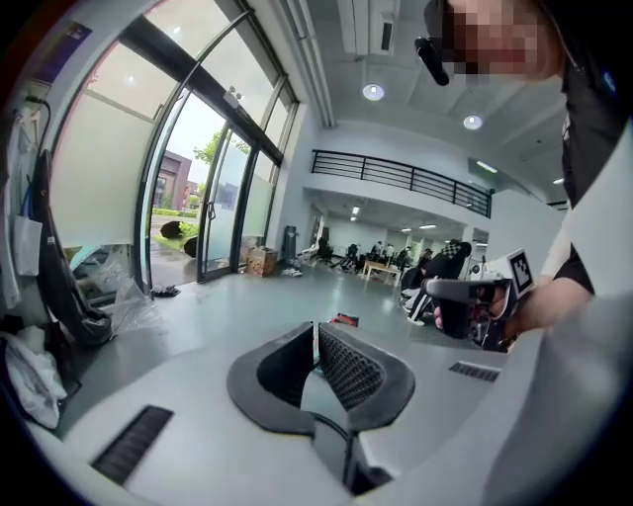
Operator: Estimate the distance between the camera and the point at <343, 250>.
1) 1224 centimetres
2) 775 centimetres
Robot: 2)
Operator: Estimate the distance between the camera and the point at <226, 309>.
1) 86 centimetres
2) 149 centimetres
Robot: 2)
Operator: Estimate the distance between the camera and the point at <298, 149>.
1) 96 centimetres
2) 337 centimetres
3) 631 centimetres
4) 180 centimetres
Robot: 2)
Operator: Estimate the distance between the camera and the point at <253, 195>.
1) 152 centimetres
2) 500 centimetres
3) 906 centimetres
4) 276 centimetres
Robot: 4)
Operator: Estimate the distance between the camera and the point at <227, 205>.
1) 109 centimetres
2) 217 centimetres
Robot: 2)
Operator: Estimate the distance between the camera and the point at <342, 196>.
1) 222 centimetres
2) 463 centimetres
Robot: 2)
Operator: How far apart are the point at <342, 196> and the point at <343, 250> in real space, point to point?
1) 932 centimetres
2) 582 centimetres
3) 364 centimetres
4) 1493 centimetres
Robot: 3)
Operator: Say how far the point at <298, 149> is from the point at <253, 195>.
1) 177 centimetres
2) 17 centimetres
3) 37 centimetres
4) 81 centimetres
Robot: 1)
